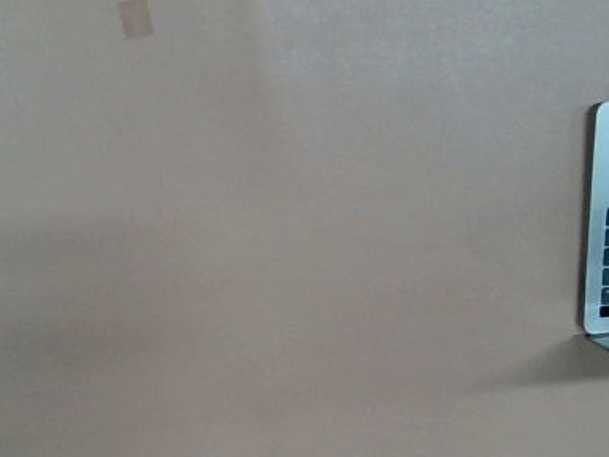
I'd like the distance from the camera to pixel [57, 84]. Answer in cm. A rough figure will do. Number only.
51
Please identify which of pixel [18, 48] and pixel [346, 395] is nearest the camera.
pixel [18, 48]
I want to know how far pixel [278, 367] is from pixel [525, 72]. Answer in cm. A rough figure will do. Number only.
34
